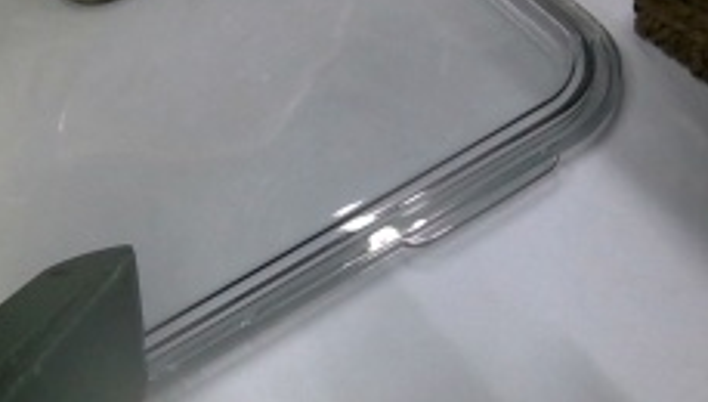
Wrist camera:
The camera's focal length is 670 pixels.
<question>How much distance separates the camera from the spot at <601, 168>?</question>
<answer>~0.156 m</answer>
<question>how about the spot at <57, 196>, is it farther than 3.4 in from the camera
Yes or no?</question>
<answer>Yes</answer>
